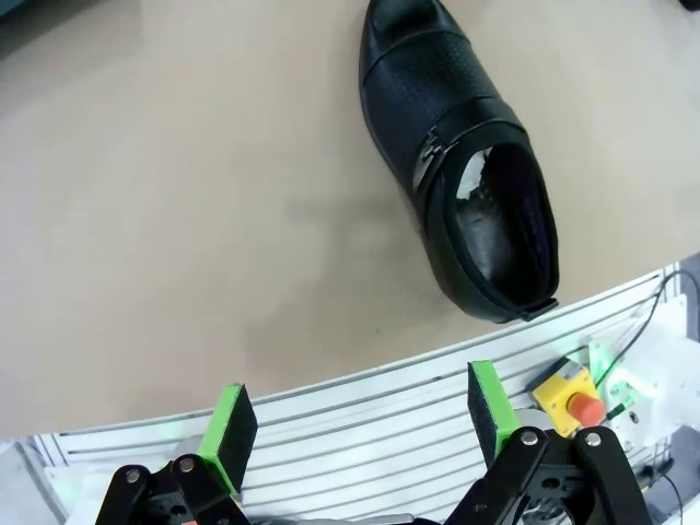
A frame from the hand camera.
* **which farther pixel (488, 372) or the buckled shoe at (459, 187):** buckled shoe at (459, 187)
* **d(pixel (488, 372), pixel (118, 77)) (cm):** 33.8
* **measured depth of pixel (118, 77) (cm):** 26.3
